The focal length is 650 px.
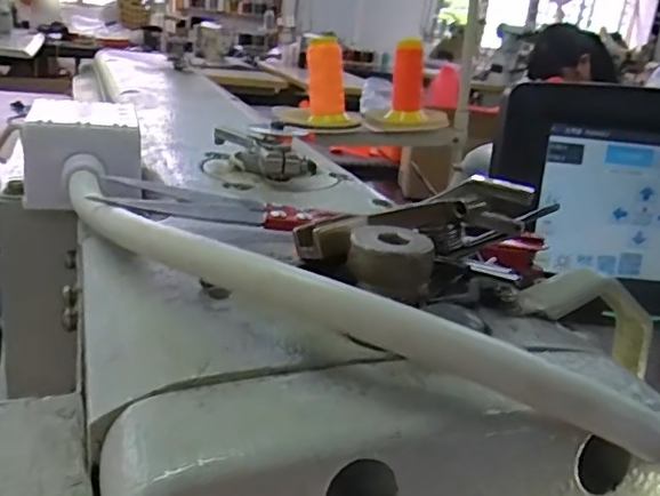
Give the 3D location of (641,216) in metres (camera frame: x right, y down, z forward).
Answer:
(0.183, -0.018, 0.381)

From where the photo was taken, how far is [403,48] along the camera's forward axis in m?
0.915

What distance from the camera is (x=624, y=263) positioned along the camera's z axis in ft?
1.266

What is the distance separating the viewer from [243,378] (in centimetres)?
11.4

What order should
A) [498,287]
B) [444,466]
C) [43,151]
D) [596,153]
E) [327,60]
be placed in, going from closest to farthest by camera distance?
[444,466], [498,287], [43,151], [596,153], [327,60]

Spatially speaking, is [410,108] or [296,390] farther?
[410,108]

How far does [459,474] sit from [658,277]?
329 millimetres

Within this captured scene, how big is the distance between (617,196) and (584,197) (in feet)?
0.064

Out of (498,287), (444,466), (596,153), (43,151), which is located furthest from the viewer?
(596,153)

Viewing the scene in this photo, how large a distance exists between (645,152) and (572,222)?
0.056 metres

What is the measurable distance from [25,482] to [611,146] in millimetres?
350

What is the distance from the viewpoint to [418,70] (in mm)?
908

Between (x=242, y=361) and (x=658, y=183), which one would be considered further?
(x=658, y=183)

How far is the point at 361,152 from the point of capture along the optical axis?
169.4cm

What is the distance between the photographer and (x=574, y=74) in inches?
82.75

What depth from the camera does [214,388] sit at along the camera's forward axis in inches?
4.37

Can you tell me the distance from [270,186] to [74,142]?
0.221 ft

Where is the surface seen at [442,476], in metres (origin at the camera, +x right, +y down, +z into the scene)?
(0.019, 0.038, 0.108)

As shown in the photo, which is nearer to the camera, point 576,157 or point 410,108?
point 576,157

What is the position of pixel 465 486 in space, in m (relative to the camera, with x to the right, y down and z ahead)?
(0.023, 0.040, 0.109)

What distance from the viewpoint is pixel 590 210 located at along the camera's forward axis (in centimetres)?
37.9

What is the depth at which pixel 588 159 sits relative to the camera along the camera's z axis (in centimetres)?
37.2
